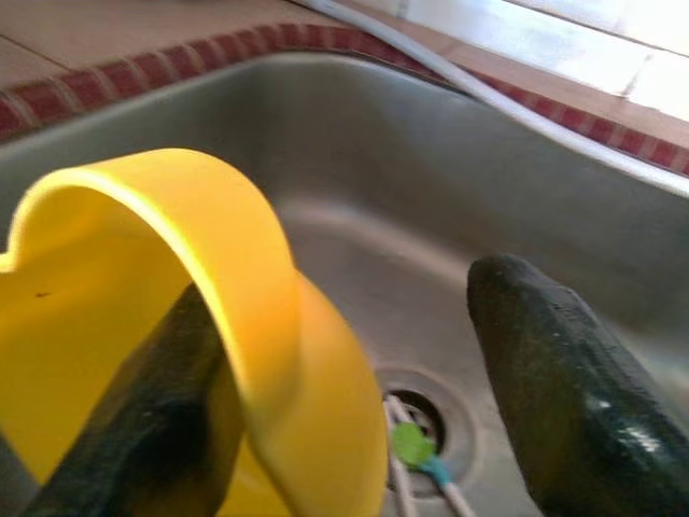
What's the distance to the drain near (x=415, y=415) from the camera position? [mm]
It's 286 millimeters away.
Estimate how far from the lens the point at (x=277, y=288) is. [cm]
It's 6.9 centimeters away.
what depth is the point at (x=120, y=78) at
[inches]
The point at (x=120, y=78) sits about 8.0 inches away.
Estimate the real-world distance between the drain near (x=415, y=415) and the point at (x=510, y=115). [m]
approx 0.205 meters
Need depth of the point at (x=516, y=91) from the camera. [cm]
Depth: 28.8 centimeters.
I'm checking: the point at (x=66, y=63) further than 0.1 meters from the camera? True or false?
true
